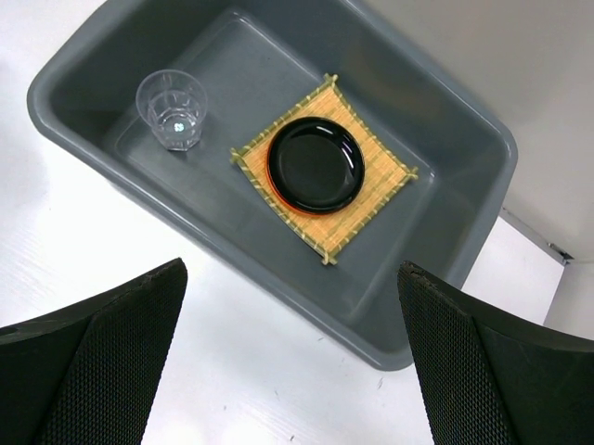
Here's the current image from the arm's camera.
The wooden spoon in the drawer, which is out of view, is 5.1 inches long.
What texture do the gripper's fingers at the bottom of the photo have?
They have a fine, dotted, mesh-like texture.
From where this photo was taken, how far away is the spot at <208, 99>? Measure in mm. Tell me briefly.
About 544 mm.
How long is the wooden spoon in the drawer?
The wooden spoon is 5.1 inches long.
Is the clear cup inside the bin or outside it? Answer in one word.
Inside
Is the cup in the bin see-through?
Yes, it's see-through.
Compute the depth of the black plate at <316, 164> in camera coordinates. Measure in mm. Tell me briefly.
I'd estimate 557 mm.
